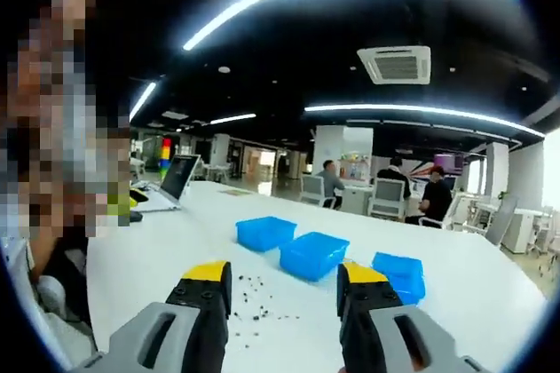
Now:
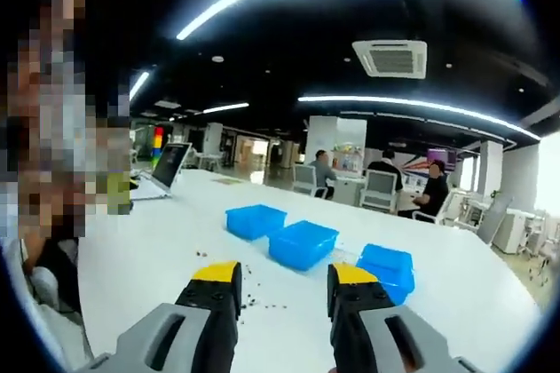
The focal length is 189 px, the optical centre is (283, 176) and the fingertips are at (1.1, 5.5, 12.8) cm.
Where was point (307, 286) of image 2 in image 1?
[318, 297]
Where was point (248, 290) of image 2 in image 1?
[261, 302]
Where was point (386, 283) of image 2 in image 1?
[397, 290]
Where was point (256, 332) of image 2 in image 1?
[267, 342]
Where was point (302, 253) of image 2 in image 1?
[313, 264]
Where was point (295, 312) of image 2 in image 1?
[307, 323]
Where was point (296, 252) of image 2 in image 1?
[307, 263]
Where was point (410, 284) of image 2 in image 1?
[421, 290]
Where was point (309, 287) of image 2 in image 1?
[320, 298]
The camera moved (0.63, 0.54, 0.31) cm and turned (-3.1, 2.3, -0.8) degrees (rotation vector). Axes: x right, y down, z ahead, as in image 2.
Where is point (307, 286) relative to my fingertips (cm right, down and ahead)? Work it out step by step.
In image 1: (318, 297)
Lens distortion: too large to triangulate
Depth by eye ~ 31.1 cm
Right of the camera ~ 4.6 cm
Down from the camera ~ 20.8 cm
Offset = (right, down, depth) - fingertips = (4.6, 20.8, 31.1) - (1.1, 5.5, 12.8) = (3.5, 15.3, 18.3) cm
Is that point where the fingertips would close? no
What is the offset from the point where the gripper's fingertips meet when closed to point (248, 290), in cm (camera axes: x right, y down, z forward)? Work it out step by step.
In image 1: (261, 302)
Lens distortion: too large to triangulate
Depth by eye ~ 27.6 cm
Right of the camera ~ -5.9 cm
Down from the camera ~ 19.6 cm
Offset = (right, down, depth) - fingertips = (-5.9, 19.6, 27.6) - (1.1, 5.5, 12.8) = (-7.0, 14.1, 14.8) cm
Is that point where the fingertips would close? no
